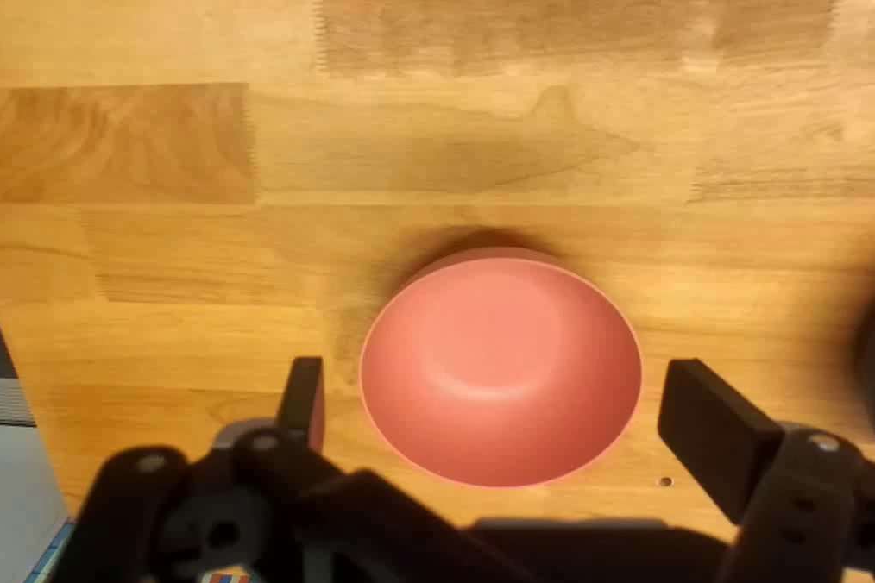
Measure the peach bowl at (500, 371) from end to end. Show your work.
Actual size ≈ 17.1 cm
Edges: (385, 306), (617, 439)
Apparent size = √((617 - 385)² + (439 - 306)²) = 267 px
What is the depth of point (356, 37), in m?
0.361
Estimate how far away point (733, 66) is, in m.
0.343
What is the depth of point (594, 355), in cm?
42.3
